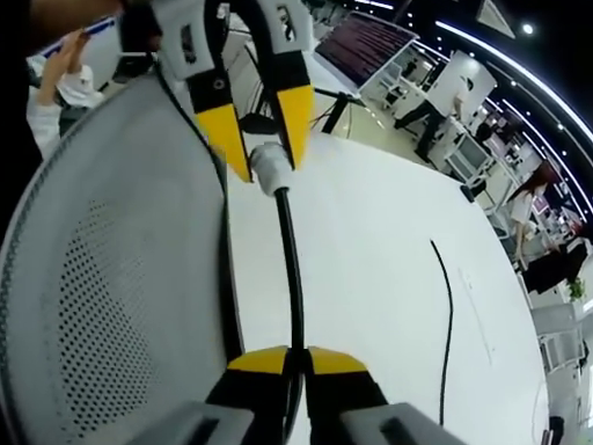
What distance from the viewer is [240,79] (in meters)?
1.60

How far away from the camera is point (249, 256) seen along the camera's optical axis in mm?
339

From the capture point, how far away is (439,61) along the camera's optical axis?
393.4 centimetres

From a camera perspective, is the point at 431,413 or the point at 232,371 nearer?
the point at 232,371

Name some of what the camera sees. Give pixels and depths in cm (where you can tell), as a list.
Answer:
- gland (265, 168): 12.5 cm
- cable (291, 271)

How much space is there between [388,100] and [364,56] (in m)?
4.62

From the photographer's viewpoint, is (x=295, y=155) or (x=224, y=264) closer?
(x=295, y=155)

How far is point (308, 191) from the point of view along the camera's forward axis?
480mm

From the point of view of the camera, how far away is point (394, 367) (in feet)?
1.01

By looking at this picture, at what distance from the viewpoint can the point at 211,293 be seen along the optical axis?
276 millimetres

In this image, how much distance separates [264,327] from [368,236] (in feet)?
0.92

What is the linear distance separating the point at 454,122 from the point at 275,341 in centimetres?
414.2

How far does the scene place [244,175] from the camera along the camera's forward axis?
13.1cm

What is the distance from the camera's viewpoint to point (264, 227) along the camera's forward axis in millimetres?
383

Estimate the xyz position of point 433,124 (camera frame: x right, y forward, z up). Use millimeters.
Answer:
(2200, 3283, 1628)

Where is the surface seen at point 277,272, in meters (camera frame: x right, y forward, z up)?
(-0.027, 0.341, -0.071)

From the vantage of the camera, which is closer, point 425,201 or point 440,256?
point 440,256

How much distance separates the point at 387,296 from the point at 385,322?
5.2 centimetres
